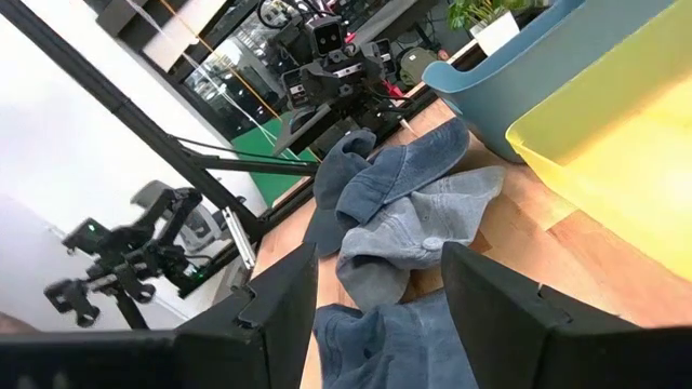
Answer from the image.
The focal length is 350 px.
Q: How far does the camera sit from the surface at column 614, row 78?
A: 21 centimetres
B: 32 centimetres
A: B
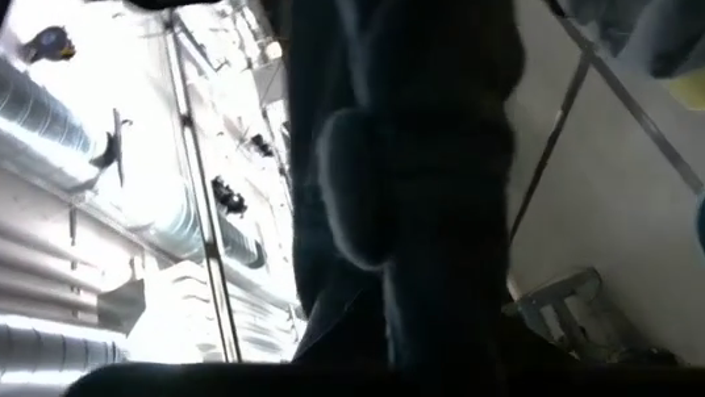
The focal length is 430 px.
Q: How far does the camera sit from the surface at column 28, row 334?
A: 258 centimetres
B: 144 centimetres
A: B
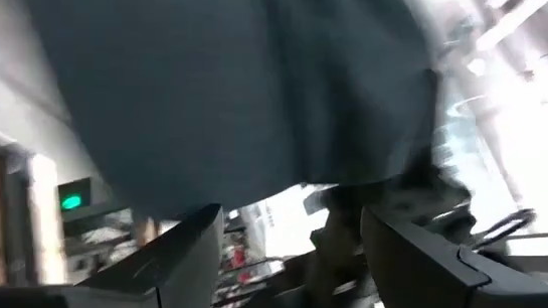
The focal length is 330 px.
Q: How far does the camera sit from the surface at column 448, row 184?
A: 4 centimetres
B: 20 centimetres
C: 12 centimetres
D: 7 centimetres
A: B
